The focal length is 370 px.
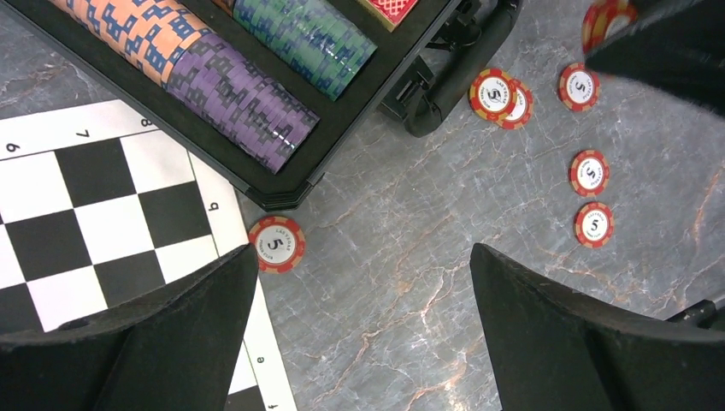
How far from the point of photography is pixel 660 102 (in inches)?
12.97

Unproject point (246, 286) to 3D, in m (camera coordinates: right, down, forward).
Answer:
(-0.045, 0.029, 0.135)

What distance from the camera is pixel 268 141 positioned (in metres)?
0.184

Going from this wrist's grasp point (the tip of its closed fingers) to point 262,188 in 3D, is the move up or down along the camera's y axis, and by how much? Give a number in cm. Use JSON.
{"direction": "up", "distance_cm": 2.8}

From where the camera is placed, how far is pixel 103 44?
181mm

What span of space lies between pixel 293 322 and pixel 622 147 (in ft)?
1.029

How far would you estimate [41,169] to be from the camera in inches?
8.77

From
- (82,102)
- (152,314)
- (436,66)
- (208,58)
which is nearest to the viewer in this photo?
(152,314)

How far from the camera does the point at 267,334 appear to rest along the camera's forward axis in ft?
0.848

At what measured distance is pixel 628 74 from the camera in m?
0.187

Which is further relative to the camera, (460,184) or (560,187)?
(560,187)

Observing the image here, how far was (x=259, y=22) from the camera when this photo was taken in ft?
0.607

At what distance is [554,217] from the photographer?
1.016 feet

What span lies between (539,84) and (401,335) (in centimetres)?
22.9

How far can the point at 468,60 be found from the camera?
0.848 feet

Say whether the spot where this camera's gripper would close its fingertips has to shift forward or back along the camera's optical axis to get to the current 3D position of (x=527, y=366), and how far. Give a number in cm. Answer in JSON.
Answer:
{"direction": "back", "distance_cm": 5.3}

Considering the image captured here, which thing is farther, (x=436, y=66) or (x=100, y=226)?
(x=436, y=66)

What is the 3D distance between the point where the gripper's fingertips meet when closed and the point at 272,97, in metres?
0.093

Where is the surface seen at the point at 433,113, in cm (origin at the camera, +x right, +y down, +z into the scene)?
(4.4, -6.3, 25.0)

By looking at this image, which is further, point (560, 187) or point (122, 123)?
point (560, 187)

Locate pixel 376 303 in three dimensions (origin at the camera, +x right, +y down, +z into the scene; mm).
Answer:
(6, 73, 278)

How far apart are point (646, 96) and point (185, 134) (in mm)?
373

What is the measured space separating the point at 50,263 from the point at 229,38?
0.584 feet

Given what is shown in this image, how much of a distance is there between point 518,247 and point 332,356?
0.563ft

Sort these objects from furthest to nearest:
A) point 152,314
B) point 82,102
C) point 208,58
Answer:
point 82,102 → point 208,58 → point 152,314

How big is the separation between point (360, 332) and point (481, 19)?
0.834 ft

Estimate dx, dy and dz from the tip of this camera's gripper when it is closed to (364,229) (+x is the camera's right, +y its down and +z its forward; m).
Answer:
(-0.001, -0.002, 0.124)
